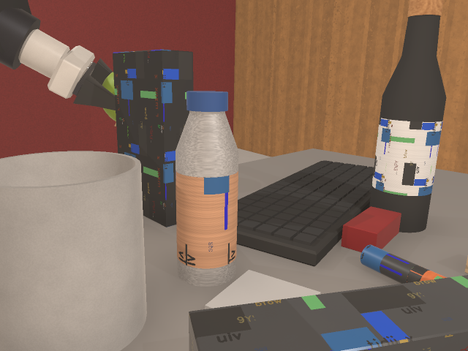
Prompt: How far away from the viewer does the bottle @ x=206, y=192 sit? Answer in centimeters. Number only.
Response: 27.2

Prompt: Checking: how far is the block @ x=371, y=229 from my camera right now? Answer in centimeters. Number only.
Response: 35.0

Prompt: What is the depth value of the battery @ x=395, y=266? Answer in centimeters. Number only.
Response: 29.8

